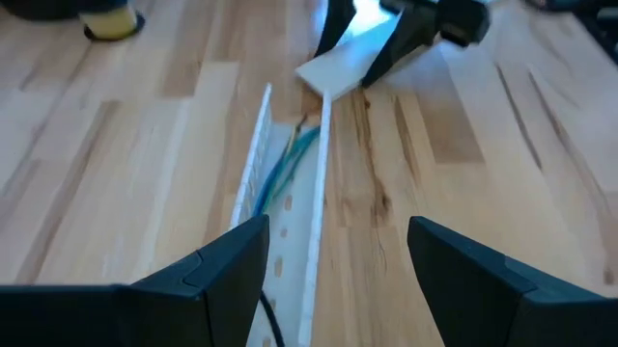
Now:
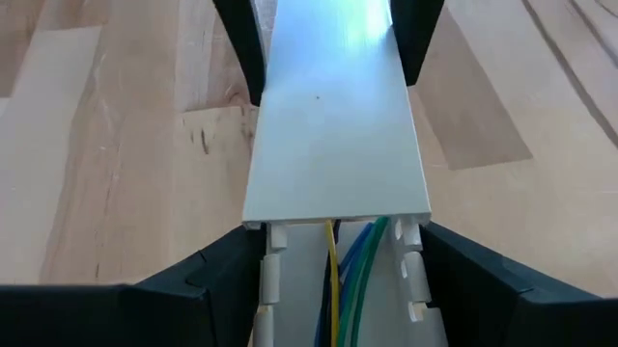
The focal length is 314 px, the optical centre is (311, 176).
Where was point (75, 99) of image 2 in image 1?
[227, 101]
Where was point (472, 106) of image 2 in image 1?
[455, 131]
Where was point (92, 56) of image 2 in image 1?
[235, 78]
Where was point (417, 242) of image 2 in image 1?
moved
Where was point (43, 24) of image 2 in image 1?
[207, 57]
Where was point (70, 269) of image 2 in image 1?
[230, 184]
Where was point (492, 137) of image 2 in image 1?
[464, 149]
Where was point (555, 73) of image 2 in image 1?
[511, 118]
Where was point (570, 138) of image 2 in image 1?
[511, 155]
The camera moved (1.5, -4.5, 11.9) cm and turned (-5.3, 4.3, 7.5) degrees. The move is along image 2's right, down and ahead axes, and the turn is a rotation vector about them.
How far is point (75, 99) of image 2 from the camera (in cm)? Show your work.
Same point in image 1: (227, 101)
Lens distortion: small
Without the rotation = (227, 101) rotated by (5.3, -4.3, -7.5) degrees = (187, 81)
Parallax in x = 187 − 75 = 112 px
Pixels from centre = 187 − 311 = -124 px
Depth = (focal length × move right − pixels from centre × move ahead) / parallax = (314 × 1.5 − (-124) × 11.9) / 112 = (471 − (-1475.6)) / 112 = 1946.6 / 112 = 17.4 cm
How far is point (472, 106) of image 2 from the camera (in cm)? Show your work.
Same point in image 1: (455, 131)
Lens distortion: small
Without the rotation = (455, 131) rotated by (5.3, -4.3, -7.5) degrees = (421, 86)
Parallax in x = 421 − 472 = -51 px
Pixels from centre = 421 − 311 = 110 px
Depth = (focal length × move right − pixels from centre × move ahead) / parallax = (314 × 1.5 − 110 × 11.9) / (-51) = (471 − 1309) / (-51) = -838 / (-51) = 16.4 cm
